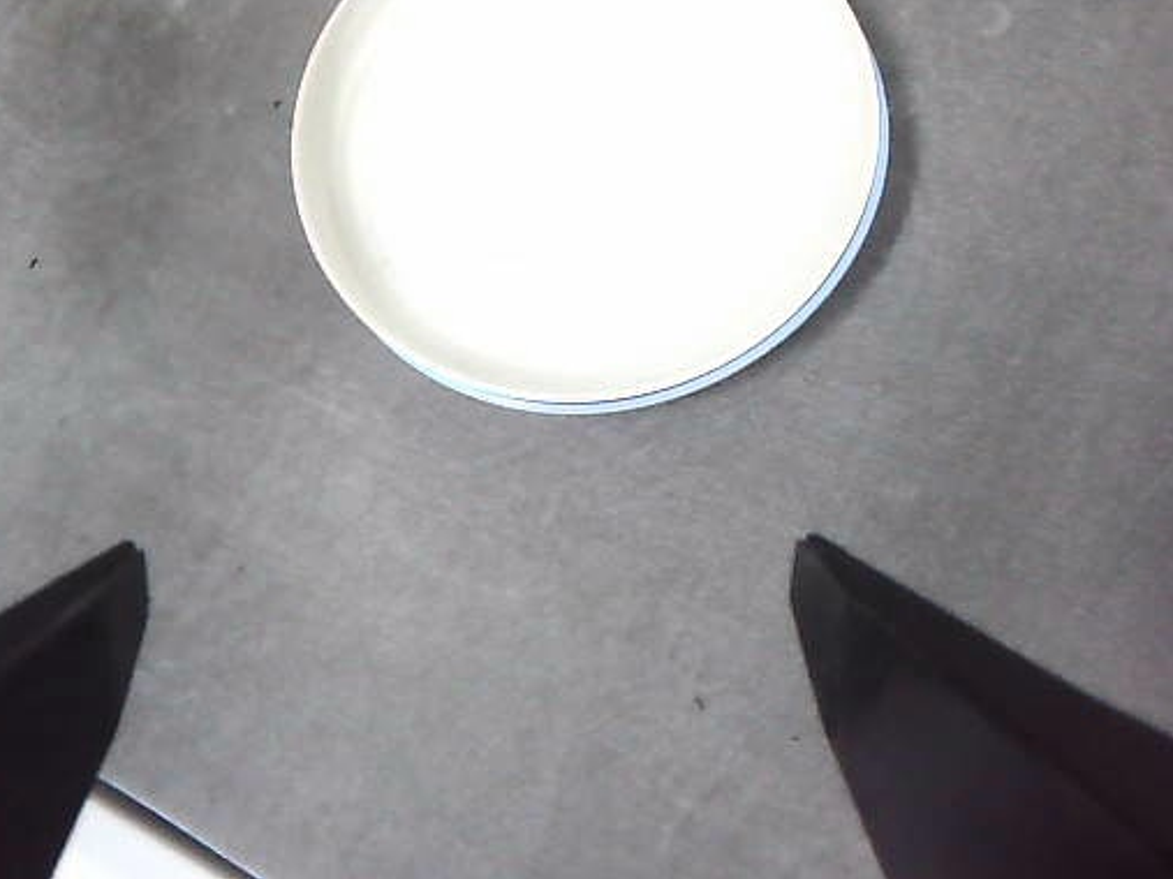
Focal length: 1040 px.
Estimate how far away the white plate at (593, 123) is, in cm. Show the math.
Real span ≈ 20.2 cm
Edge pixels: (327, 272), (851, 10)
Span in the image = √((851 - 327)² + (272 - 10)²) = 586 px
Distance = focal length · real span / span in the image = 1040 · 20.2 / 586 = 35.8 cm
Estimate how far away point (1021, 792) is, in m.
0.080
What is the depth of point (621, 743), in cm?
31.9
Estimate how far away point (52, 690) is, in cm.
9.9
